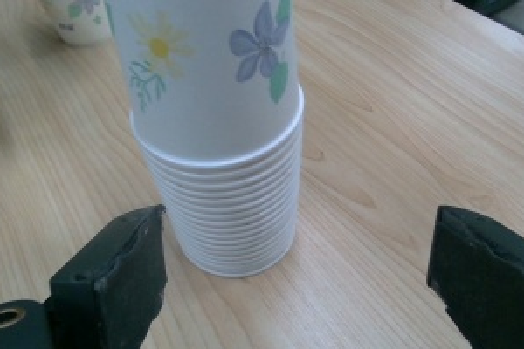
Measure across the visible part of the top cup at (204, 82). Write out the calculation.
Real size ≈ 6.0 cm
Edge pixels: (126, 82), (297, 82)
Size in pixels = 297 - 126 = 171 px
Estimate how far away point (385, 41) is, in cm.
35.1
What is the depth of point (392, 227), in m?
0.233
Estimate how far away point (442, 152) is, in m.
0.268
